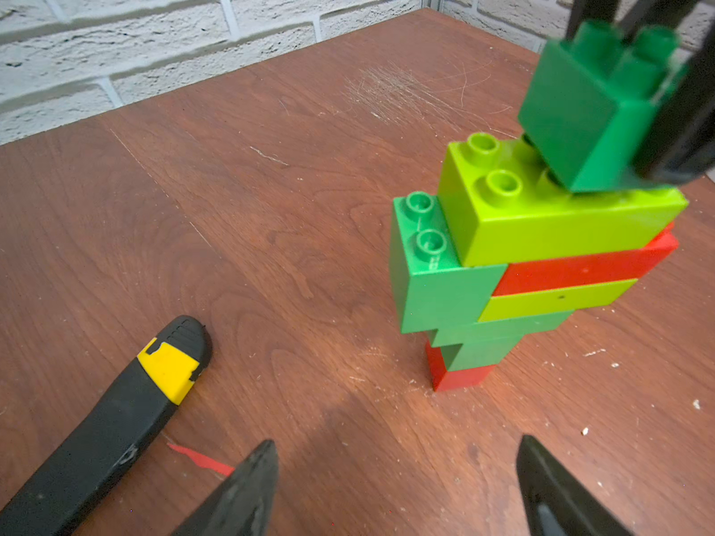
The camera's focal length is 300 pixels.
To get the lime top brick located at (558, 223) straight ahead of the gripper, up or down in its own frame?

The gripper should go up.

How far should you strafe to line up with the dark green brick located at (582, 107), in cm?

Maybe 4.0 cm right.

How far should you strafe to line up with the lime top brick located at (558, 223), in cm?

Maybe 4.0 cm right.

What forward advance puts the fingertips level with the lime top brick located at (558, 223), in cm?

1.2 cm from the fingertips.

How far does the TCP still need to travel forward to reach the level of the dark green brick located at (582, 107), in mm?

I'd say 13 mm.

